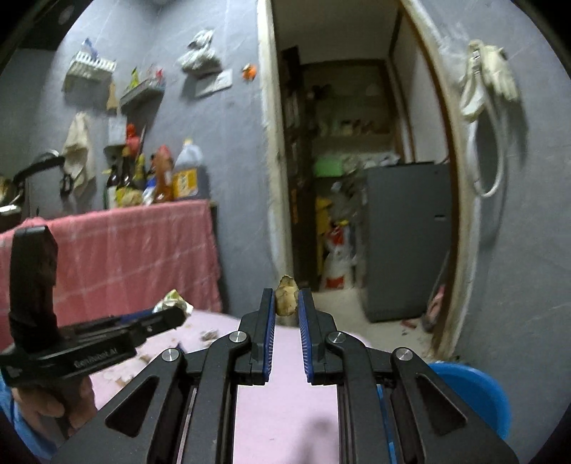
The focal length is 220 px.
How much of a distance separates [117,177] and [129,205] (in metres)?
0.245

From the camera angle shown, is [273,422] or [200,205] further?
[200,205]

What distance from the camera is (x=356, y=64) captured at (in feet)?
5.104

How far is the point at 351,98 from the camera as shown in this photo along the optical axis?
168.3 centimetres

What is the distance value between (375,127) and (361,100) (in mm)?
303

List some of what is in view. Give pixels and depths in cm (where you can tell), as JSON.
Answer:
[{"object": "grey cabinet", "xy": [403, 235], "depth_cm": 97.8}, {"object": "small brownish scrap", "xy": [286, 296], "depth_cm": 11.7}, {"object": "table", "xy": [285, 410], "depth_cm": 18.7}, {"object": "red-clothed counter", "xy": [125, 250], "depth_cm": 40.1}, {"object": "hose", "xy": [500, 169]}]

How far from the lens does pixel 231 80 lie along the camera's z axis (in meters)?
0.684

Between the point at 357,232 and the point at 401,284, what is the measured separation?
1.609 ft

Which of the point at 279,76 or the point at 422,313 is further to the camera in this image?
the point at 422,313

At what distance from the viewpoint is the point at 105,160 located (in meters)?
0.727

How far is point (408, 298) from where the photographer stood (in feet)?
3.375

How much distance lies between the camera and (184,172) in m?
0.717

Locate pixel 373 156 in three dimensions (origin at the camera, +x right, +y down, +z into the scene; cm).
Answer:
(80.9, -73.6, 175.9)

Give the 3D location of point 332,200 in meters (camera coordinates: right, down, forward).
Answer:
(0.380, -0.291, 1.670)

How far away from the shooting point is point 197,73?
660 millimetres

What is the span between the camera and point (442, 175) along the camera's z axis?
88.1cm

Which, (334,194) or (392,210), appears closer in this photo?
(392,210)

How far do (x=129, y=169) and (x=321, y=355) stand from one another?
94.1 cm
